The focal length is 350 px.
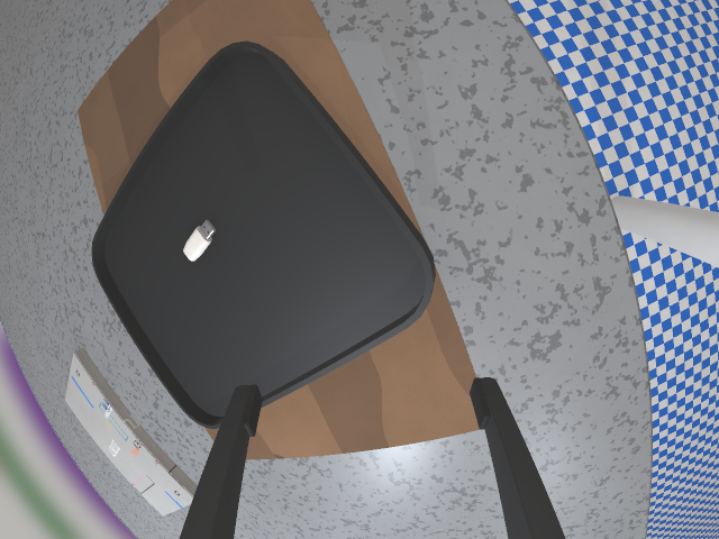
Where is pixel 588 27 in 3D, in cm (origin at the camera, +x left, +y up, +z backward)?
(-63.8, 67.6, -65.5)

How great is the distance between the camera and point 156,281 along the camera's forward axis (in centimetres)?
20.1

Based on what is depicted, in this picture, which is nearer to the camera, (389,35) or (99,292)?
(389,35)

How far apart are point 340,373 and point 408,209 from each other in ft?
0.304

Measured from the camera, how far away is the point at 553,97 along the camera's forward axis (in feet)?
0.389

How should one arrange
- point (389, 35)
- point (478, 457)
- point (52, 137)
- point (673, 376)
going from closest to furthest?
point (389, 35)
point (478, 457)
point (52, 137)
point (673, 376)

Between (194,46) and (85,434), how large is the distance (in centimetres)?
49.1

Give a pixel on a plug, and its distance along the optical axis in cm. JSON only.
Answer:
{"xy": [199, 240], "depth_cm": 17.4}

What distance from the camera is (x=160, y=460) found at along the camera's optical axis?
25.7 centimetres

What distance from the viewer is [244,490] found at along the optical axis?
0.242 metres

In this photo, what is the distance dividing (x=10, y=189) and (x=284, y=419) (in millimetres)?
436

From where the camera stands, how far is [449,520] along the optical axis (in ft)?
0.625

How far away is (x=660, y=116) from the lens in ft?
2.149

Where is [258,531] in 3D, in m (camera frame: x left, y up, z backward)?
(0.097, -0.254, -0.260)

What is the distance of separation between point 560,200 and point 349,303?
0.107m

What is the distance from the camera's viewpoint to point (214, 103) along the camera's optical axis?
159 millimetres

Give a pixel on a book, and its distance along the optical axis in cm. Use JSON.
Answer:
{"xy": [125, 438], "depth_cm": 26.6}

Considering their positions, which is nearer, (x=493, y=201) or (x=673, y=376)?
(x=493, y=201)

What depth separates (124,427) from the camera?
25.8 cm

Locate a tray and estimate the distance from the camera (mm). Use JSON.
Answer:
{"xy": [271, 247], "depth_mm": 169}
